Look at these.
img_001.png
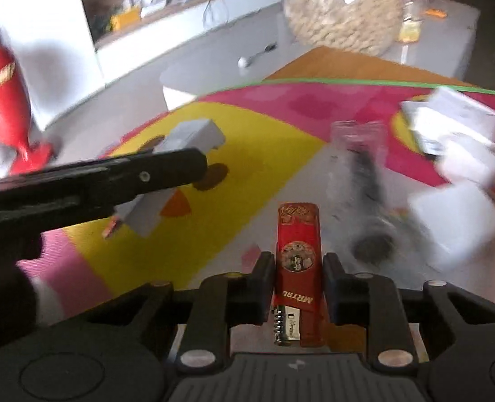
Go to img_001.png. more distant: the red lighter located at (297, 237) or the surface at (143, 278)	The surface at (143, 278).
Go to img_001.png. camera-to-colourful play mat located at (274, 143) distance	0.28 m.
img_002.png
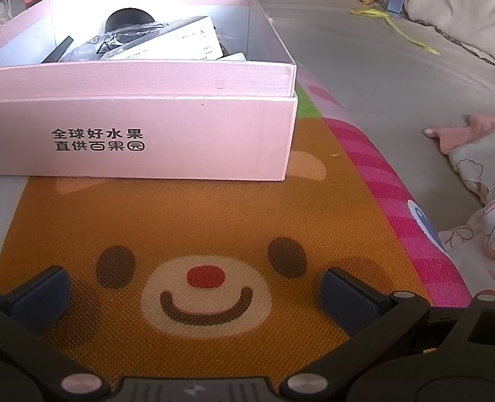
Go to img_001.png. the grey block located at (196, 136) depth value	0.19 m.
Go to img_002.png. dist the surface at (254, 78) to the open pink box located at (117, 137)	0.07 m.
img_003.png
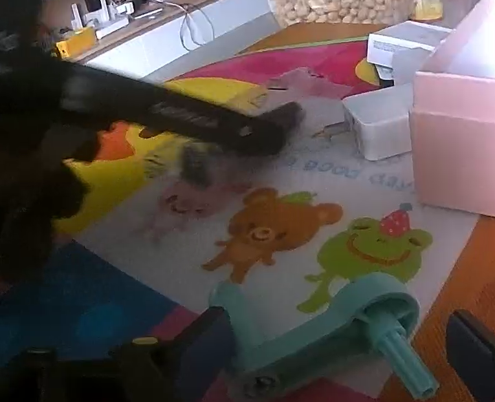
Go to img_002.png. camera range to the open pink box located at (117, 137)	0.18 m.
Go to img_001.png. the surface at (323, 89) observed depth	0.33 m.
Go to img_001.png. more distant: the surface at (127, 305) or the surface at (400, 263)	The surface at (400, 263).
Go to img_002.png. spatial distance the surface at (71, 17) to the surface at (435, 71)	0.58 m.
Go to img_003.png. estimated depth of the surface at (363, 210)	0.23 m.
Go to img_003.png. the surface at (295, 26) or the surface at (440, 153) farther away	The surface at (295, 26).
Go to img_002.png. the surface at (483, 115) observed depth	0.43 m.
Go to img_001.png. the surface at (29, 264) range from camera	0.23 m.
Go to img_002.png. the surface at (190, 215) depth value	0.19 m.
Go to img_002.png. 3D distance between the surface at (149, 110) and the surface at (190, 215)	0.05 m.
